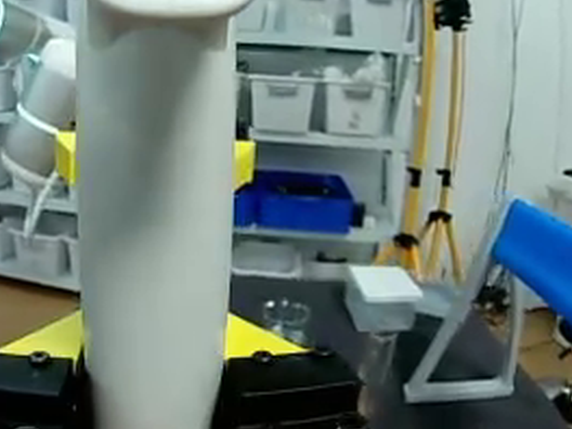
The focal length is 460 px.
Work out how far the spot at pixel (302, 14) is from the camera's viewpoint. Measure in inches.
Looks like 73.6 in.
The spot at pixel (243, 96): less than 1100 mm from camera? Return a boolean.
false
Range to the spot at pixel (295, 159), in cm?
I'd estimate 253.8 cm.
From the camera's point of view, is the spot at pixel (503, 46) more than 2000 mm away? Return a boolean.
true
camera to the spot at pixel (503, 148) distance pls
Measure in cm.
Approximately 256.3 cm.
